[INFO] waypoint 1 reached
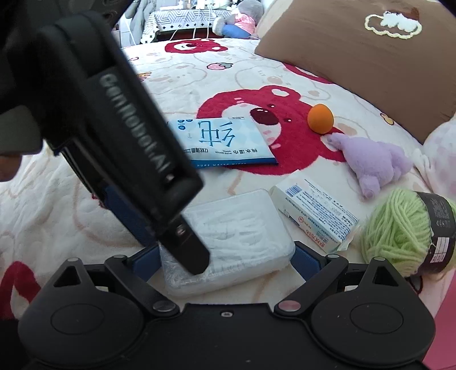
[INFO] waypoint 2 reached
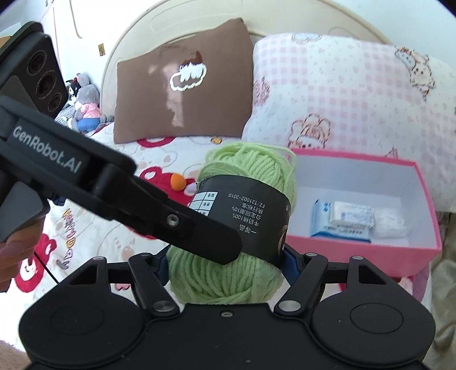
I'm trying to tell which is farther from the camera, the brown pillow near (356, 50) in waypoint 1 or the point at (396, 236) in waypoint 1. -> It's the brown pillow near (356, 50) in waypoint 1.
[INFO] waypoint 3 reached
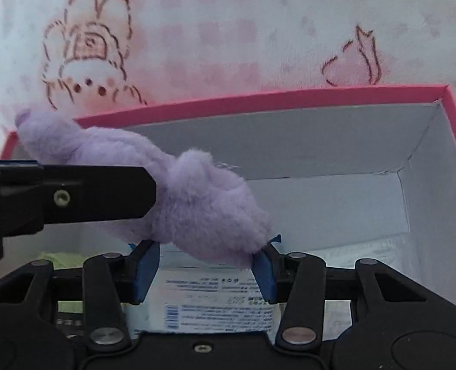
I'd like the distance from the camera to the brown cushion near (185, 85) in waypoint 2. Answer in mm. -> It's about 566 mm away.
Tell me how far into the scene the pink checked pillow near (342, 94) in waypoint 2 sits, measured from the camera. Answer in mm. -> Around 375 mm.
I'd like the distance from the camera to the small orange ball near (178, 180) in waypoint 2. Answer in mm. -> About 521 mm.
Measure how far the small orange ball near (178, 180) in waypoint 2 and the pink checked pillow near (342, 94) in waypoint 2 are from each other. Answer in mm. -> Straight line: 446 mm.
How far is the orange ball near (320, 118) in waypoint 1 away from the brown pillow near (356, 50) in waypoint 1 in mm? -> Around 276 mm, point to point.
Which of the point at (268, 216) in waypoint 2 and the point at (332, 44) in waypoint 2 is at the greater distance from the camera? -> It's the point at (332, 44) in waypoint 2.
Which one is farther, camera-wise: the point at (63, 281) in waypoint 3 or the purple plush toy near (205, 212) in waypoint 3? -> The more distant is the purple plush toy near (205, 212) in waypoint 3.
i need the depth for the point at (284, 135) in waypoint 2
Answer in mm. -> Looks like 461 mm.
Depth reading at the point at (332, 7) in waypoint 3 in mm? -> I'd say 174 mm.
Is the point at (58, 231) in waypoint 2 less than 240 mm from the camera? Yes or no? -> no
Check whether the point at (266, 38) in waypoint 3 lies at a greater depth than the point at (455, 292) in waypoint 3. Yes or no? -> yes
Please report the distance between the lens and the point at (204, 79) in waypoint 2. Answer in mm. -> Approximately 531 mm.
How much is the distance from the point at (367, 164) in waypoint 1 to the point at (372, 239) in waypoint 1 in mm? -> It's about 110 mm.
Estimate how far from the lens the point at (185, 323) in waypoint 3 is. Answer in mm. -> 186 mm.
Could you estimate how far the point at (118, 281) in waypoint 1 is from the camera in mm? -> Around 67 mm.
